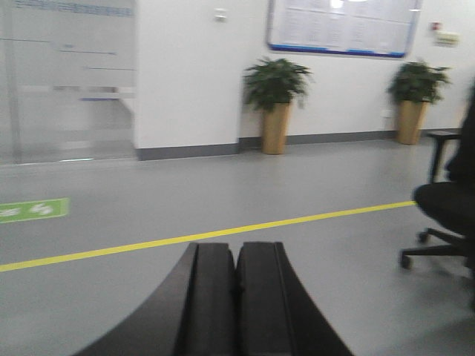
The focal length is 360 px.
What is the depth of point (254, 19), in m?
3.528
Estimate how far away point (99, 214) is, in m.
2.219
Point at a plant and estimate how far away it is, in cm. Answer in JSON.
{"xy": [274, 81], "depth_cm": 347.3}
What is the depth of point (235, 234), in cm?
206.7
